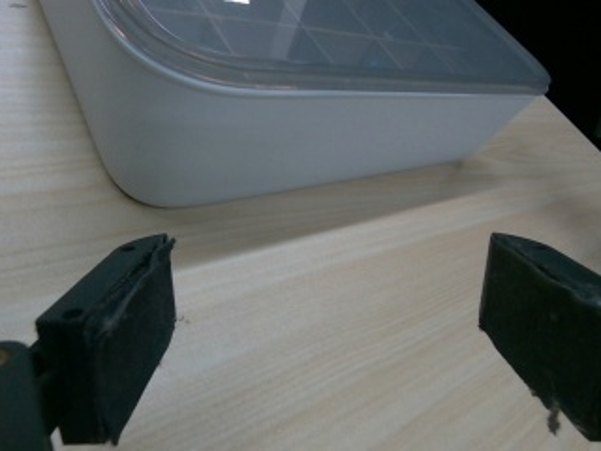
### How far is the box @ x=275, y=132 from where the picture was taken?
17.3 centimeters

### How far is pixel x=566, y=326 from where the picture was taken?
7.2 centimeters

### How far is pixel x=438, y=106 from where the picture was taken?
22.5 centimeters

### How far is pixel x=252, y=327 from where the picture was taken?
17.6 centimeters

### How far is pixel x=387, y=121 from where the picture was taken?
21.2 centimeters

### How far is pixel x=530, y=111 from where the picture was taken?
51.4 centimeters

